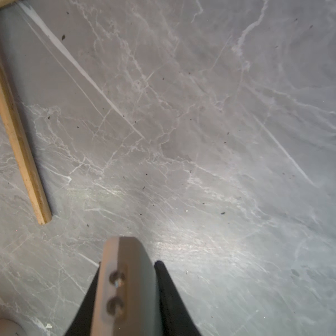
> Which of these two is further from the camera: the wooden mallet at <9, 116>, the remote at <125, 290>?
The wooden mallet
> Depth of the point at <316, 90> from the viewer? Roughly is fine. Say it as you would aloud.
One hundred forty-six millimetres
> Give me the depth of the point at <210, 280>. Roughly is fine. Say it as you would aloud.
One hundred seventy-three millimetres
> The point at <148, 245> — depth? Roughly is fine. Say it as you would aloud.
One hundred sixty-three millimetres
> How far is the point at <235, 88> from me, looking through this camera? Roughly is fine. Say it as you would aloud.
One hundred forty-one millimetres
